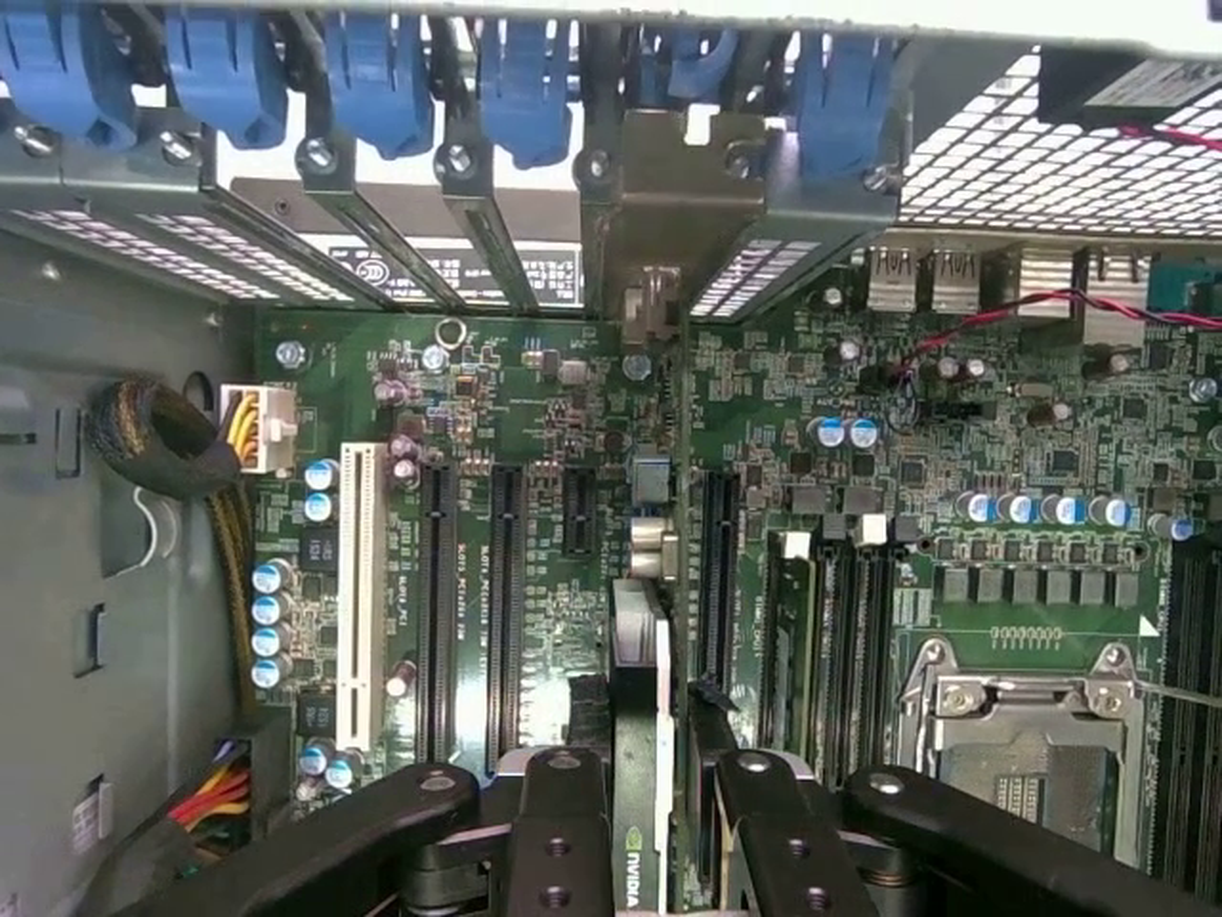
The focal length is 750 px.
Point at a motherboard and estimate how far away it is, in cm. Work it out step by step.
Pixel: (902, 520)
Edge pixels: (256, 621), (1177, 552)
Size in pixels = √((1177 - 256)² + (621 - 552)²) = 924 px
Real size ≈ 27.3 cm
Depth = focal length × real size / size in pixels = 750 × 27.3 / 924 = 22.2 cm
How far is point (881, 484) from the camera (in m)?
0.222
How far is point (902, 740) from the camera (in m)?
0.223
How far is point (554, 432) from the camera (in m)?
0.219
